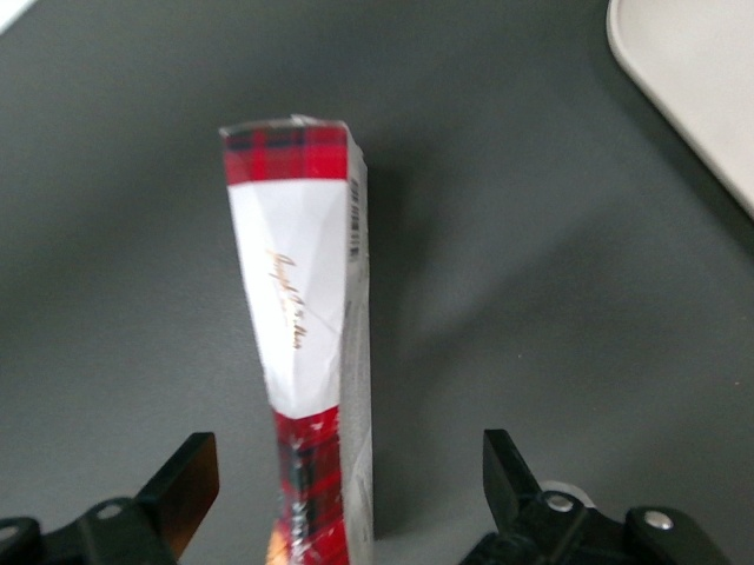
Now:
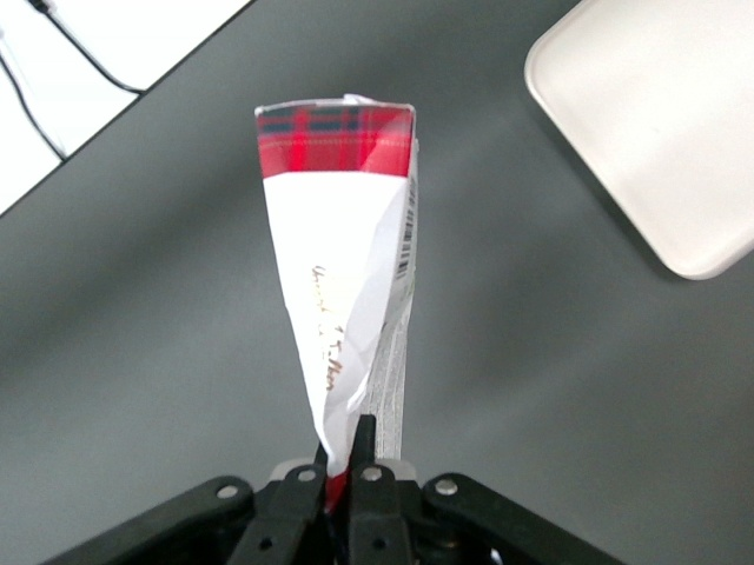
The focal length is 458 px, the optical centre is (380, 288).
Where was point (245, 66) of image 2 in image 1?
[113, 34]
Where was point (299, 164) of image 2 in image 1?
moved
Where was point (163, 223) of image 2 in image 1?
out of view
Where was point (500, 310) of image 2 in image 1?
[569, 441]
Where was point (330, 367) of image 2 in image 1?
moved
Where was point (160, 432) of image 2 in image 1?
out of view
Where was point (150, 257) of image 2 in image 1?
out of view
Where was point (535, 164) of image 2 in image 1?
[625, 186]
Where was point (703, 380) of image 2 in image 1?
out of view
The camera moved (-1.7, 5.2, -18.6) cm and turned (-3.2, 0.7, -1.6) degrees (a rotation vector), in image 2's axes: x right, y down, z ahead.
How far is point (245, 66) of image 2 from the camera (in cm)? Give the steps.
Same point in image 1: (113, 34)
Lens distortion: small
With the camera's turn undone = (113, 34) rotated by (3.2, -0.7, 1.6) degrees = (104, -10)
Disparity in x = 104 − 245 = -141 px
Pixels from centre = 104 − 380 = -276 px
Depth = (focal length × move right − pixels from centre × move ahead) / disparity = (458 × (-1.7) − (-276) × (-18.6)) / (-141) = (-778.6 − 5133.6) / (-141) = -5912.2 / (-141) = 41.9 cm
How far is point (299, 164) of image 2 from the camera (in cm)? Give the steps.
Same point in image 1: it moved, so can't triangulate
Estimated depth ≈ 12.1 cm
